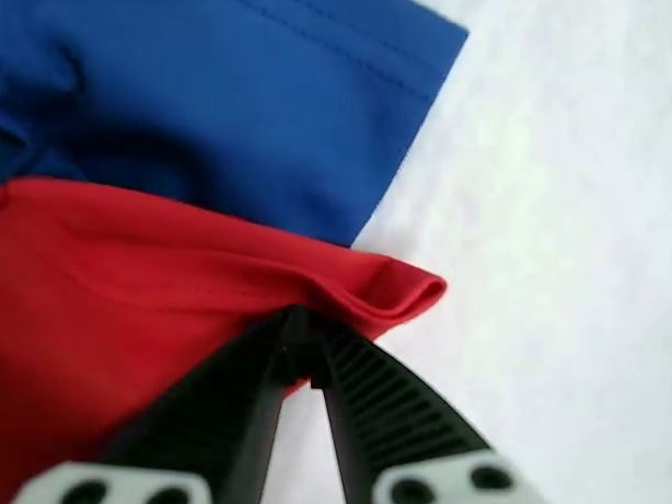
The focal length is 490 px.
lens-to-blue shirt @ (x=236, y=110) distance: 11.4 centimeters
camera depth of the red shirt @ (x=115, y=306): 12.0 centimeters
depth at point (x=137, y=164): 11.8 centimeters
point (x=127, y=229) distance from viewpoint: 11.5 centimeters
point (x=593, y=313) z distance from camera: 13.1 centimeters
point (x=639, y=446) camera distance: 13.4 centimeters
range the blue shirt @ (x=236, y=110) to the red shirt @ (x=115, y=306): 5.6 centimeters
